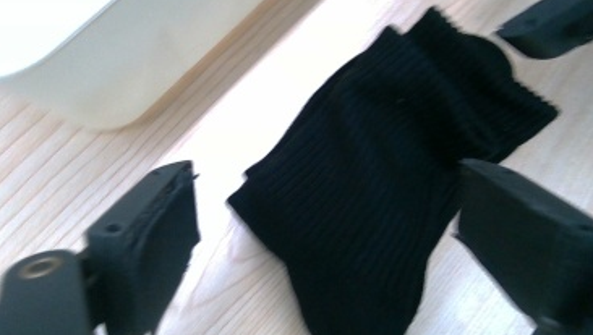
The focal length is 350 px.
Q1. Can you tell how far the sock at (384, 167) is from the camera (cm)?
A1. 15.9 cm

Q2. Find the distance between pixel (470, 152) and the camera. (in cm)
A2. 16.3 cm

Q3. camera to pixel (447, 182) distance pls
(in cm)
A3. 16.5 cm

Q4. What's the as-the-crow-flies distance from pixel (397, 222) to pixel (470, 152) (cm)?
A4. 5.1 cm

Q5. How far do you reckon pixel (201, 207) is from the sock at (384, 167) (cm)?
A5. 8.8 cm

